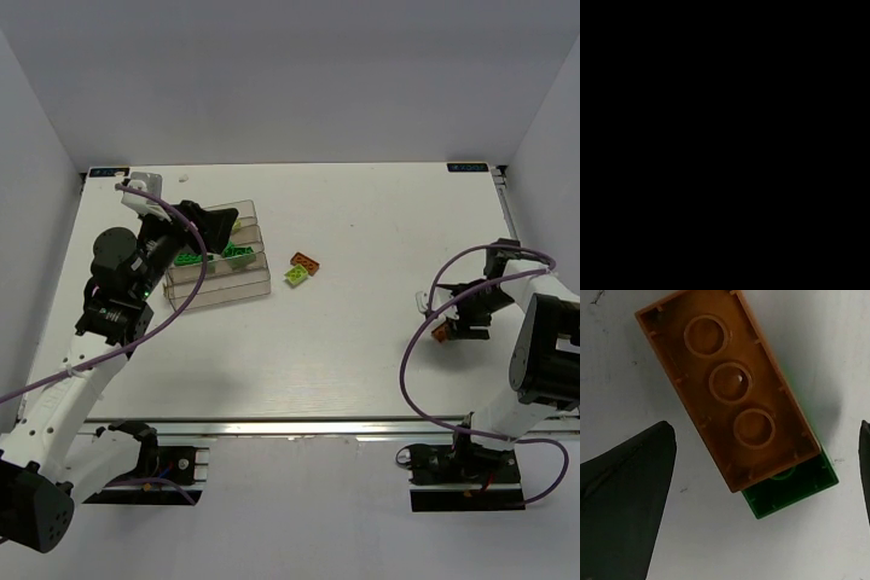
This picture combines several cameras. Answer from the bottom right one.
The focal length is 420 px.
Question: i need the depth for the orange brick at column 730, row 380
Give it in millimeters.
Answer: About 129 mm.

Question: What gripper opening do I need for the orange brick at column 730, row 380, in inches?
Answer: About 1.2 in.

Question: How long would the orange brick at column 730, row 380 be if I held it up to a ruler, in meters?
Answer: About 0.063 m.

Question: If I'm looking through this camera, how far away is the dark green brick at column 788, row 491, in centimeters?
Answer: About 14.9 cm.

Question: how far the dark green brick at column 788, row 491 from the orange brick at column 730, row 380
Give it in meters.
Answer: About 0.047 m.

